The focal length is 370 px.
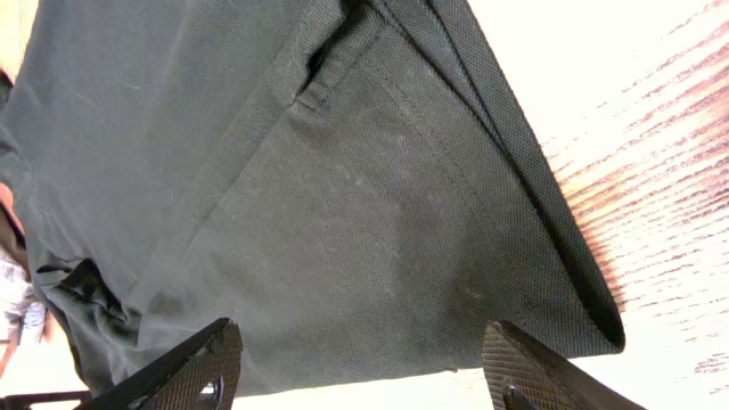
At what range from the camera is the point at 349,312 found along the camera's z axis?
0.184 m

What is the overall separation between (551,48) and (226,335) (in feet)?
0.377

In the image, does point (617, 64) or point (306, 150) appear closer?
point (617, 64)

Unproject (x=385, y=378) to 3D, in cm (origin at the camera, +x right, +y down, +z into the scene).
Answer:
(1.2, 8.7, 18.4)

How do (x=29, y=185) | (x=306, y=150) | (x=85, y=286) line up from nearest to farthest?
(x=306, y=150) → (x=85, y=286) → (x=29, y=185)

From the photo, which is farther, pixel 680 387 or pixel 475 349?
pixel 475 349

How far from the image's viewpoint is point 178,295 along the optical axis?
11.20 inches

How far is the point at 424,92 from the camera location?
12.7 centimetres

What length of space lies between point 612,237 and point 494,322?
2.00 inches

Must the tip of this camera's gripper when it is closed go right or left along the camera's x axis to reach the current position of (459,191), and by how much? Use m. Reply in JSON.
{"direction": "right", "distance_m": 0.035}

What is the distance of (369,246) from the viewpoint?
163 mm

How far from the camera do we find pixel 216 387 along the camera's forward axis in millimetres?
82

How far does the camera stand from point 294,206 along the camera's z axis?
18.2 cm

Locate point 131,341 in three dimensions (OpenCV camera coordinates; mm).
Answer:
(-228, 136, 363)

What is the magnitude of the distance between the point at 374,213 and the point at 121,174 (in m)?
0.226

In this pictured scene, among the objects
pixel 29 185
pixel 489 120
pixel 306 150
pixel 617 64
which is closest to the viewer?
pixel 617 64

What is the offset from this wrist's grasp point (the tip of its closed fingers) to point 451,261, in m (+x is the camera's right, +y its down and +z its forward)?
(0.035, -0.013, 0.047)

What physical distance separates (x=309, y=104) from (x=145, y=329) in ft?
0.987

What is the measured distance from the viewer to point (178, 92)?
0.206m

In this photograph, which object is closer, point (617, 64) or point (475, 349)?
point (617, 64)

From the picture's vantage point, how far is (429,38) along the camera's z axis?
4.73 inches

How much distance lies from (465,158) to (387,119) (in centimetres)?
3.3

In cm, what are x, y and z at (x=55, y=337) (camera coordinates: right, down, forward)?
(-50.9, 22.3, 60.9)

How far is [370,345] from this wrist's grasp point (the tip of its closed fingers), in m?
0.094

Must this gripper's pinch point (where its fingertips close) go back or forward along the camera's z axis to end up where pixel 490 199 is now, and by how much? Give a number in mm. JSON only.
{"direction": "forward", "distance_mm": 31}

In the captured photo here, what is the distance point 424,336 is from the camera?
0.529ft

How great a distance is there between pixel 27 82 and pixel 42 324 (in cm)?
49.6
